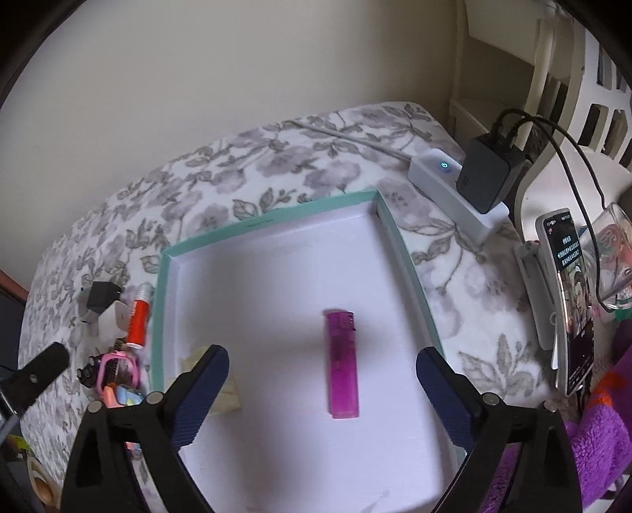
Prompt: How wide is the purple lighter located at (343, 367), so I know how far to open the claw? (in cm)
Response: 1.9

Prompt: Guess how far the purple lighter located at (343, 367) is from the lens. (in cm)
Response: 16.6

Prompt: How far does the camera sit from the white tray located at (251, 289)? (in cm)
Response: 21.6

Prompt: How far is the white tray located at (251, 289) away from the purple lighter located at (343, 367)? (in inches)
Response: 4.3

